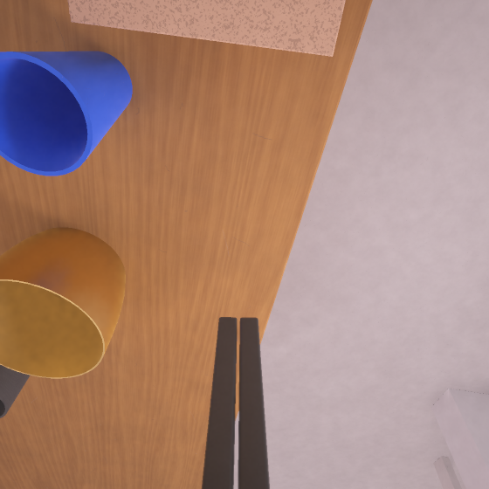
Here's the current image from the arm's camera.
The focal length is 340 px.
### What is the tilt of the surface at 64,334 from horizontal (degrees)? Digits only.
84

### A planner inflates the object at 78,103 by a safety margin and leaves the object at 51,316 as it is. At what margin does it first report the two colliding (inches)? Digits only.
4.4

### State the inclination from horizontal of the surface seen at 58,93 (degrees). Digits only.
84

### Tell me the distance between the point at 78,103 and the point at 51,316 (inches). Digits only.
10.2

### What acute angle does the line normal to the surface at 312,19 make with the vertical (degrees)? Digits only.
0

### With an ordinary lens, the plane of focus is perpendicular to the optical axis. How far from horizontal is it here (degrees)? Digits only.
35

